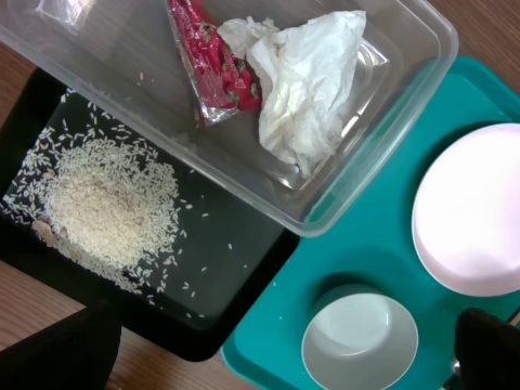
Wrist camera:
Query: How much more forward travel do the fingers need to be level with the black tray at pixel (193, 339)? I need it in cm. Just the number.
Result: 20.6
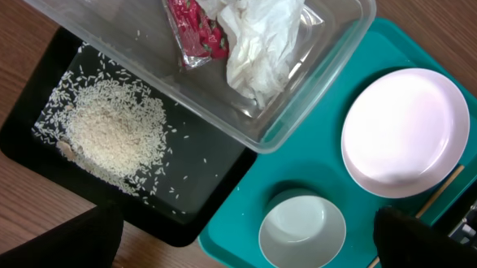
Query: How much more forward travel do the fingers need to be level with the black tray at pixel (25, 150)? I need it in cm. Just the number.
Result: 22.2
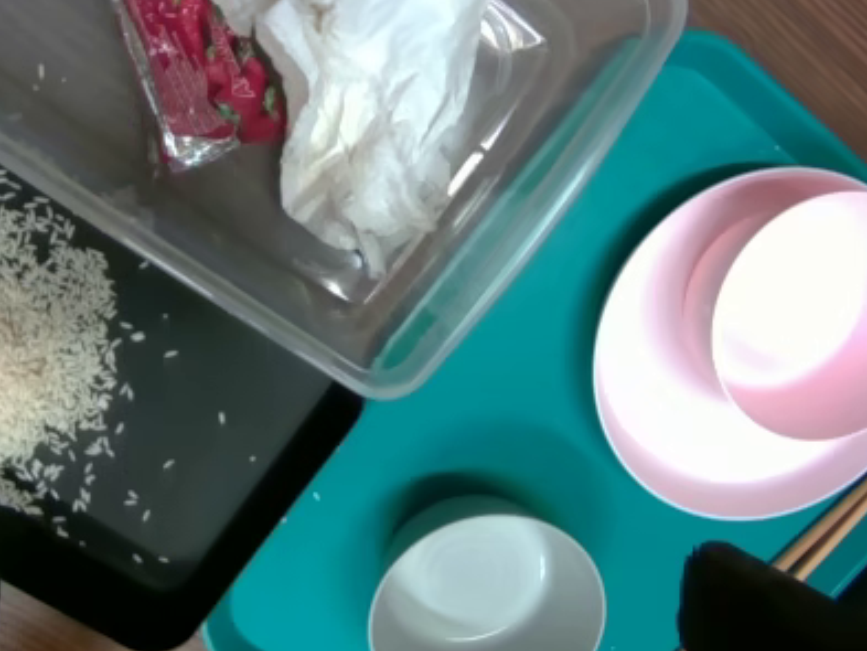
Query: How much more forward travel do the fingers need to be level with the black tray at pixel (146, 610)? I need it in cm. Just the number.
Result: 20.3
